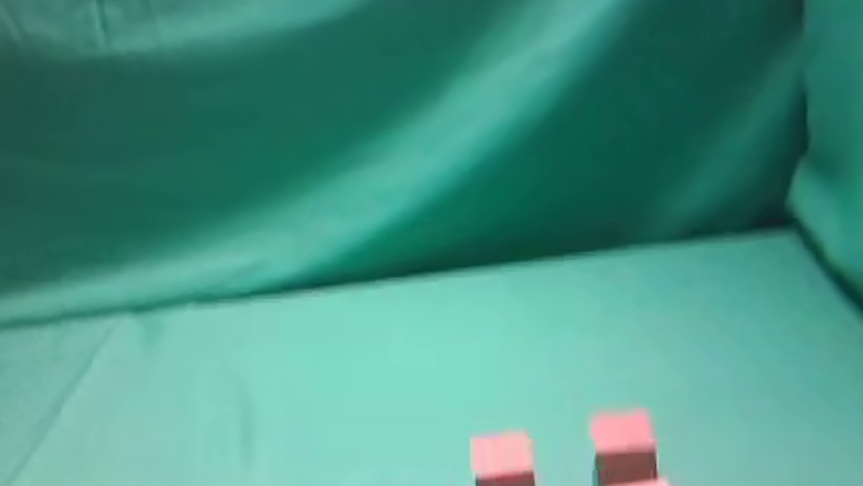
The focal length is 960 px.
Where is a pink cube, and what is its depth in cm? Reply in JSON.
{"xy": [624, 439], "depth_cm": 47.3}
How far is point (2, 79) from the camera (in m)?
0.69
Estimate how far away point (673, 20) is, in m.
0.65
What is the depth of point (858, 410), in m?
0.49
